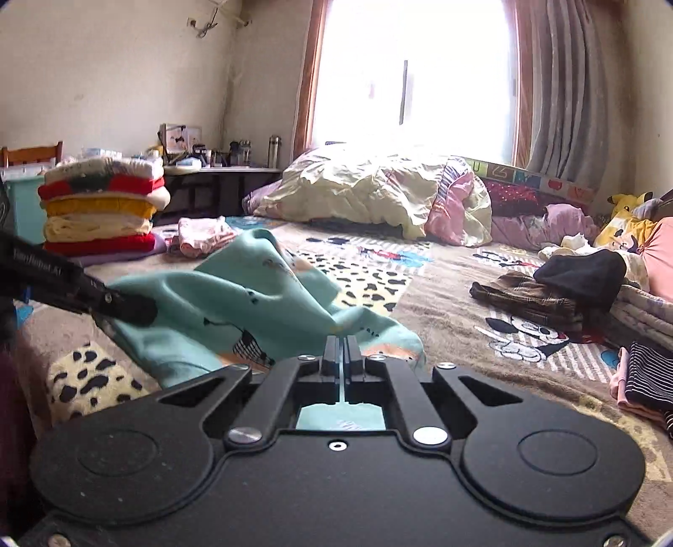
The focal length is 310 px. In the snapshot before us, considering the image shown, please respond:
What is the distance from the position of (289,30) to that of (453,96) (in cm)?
119.5

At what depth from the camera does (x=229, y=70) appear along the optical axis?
1.696m

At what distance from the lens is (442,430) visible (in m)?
0.057

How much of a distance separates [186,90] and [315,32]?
93.0cm

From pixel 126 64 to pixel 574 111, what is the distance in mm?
2498

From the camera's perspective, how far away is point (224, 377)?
0.080m

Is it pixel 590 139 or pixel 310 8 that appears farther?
pixel 310 8

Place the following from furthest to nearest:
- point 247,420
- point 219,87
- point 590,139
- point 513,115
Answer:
point 219,87 → point 513,115 → point 590,139 → point 247,420

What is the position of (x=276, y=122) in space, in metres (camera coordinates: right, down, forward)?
(-0.407, -0.987, 1.875)

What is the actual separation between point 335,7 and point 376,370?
8.162 ft

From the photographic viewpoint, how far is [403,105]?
1.287 m

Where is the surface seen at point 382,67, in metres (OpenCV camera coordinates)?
(0.292, -1.359, 1.760)

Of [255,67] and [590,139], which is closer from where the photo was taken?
[590,139]

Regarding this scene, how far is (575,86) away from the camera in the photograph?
3.916 feet

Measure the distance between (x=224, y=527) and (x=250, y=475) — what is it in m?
0.013

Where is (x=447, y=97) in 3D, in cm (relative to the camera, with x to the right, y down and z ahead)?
(67.7, -108.2, 164.5)

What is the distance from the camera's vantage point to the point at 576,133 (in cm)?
127.6

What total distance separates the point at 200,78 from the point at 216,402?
209.3 cm

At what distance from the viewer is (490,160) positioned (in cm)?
127.9

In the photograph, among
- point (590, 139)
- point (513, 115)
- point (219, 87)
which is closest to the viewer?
point (590, 139)

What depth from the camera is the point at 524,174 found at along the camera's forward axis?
119.6 centimetres

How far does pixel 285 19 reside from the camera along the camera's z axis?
165.2 cm

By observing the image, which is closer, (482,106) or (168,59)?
(168,59)
